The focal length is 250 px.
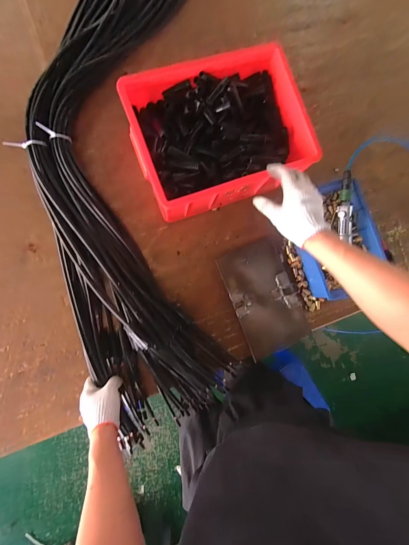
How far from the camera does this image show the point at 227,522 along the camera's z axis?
27.8 cm

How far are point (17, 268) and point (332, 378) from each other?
1675 millimetres

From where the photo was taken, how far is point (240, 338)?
0.683m

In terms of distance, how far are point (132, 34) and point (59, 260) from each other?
24.98 inches

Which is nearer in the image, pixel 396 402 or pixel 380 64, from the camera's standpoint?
pixel 380 64

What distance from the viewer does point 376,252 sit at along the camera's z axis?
69.0cm

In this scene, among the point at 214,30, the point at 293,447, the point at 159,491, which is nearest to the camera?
the point at 293,447

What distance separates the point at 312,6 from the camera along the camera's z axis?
820mm

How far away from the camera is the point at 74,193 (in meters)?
0.623

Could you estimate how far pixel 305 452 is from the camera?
1.014ft

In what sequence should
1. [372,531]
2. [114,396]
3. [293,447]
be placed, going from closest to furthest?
[372,531], [293,447], [114,396]

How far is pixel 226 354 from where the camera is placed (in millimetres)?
680

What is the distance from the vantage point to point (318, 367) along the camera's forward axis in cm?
152.7

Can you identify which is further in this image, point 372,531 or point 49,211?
point 49,211

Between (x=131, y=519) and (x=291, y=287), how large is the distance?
1.897ft

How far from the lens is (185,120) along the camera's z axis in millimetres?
594

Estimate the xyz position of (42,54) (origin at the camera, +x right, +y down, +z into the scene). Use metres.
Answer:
(-0.442, -0.597, 0.687)

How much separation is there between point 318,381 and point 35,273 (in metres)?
1.591

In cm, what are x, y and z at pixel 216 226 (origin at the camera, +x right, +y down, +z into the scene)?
(3.2, -12.8, 70.1)

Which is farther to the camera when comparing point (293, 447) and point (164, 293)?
point (164, 293)

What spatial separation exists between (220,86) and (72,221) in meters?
0.482

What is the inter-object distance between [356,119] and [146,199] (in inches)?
28.31

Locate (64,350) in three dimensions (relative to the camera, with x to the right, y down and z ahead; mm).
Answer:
(-350, 194, 628)
